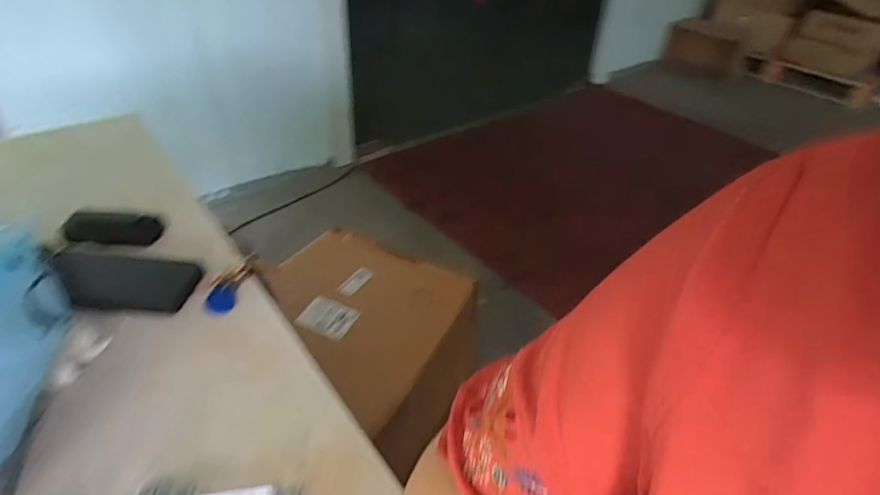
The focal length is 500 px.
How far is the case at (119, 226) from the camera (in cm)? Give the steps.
Edge pixels: (62, 226), (164, 230)
True size ≈ 12.2 cm
Size in the image = sqrt((164 - 62)^2 + (230 - 226)^2) = 102 px
Depth = focal length * true size / size in the image = 500 * 12.2 / 102 = 59.8 cm
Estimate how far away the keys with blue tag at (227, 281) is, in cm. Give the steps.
Edge pixels: (252, 252), (215, 315)
True size ≈ 7.9 cm
Size in the image = sqrt((252 - 215)^2 + (315 - 252)^2) = 73 px
Depth = focal length * true size / size in the image = 500 * 7.9 / 73 = 54.1 cm
